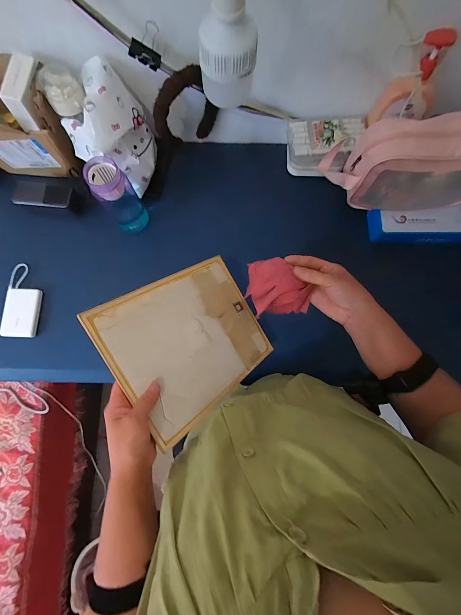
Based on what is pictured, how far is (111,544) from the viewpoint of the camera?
0.273 metres

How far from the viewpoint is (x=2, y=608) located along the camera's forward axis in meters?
0.753

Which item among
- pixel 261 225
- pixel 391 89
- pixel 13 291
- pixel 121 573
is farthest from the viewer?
pixel 261 225

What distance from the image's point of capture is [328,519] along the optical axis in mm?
184

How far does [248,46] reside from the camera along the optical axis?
291 mm

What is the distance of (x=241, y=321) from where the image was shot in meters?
0.473

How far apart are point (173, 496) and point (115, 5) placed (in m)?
0.757

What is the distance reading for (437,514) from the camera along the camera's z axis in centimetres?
16.9

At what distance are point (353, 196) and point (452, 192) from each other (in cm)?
22.2

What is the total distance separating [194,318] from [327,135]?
1.715 feet

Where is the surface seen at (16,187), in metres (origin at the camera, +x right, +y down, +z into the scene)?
(-0.501, -0.282, 0.605)

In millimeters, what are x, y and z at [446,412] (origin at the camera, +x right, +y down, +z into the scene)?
(272, 132, 325)

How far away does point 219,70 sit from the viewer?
301 millimetres

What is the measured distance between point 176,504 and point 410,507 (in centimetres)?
19.7

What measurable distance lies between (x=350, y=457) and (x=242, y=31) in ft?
1.436

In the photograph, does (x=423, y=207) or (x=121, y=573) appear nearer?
(x=121, y=573)

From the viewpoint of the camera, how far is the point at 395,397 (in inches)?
14.11

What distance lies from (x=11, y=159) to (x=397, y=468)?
900 mm

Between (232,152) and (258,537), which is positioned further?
(232,152)

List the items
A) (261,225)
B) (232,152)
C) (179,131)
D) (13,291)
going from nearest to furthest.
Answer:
(13,291), (179,131), (232,152), (261,225)

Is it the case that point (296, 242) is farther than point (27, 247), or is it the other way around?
point (296, 242)

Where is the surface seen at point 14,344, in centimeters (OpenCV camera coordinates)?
(-47.7, 8.1, 56.9)

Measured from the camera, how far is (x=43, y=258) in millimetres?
615
